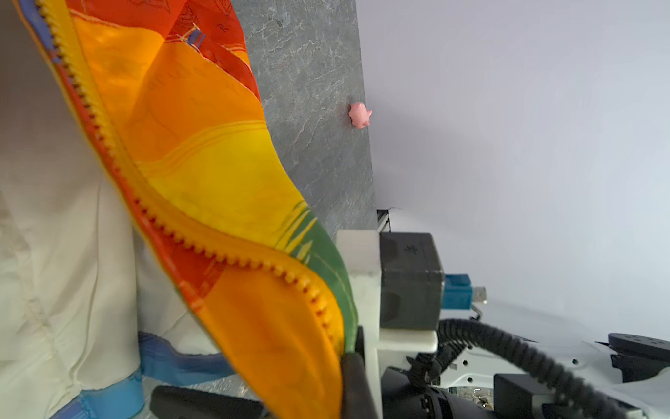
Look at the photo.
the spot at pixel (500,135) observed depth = 603 mm
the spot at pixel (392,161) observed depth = 694 mm
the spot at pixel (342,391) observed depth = 82 mm
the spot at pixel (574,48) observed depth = 518 mm
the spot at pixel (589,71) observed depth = 523 mm
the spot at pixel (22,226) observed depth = 149 mm
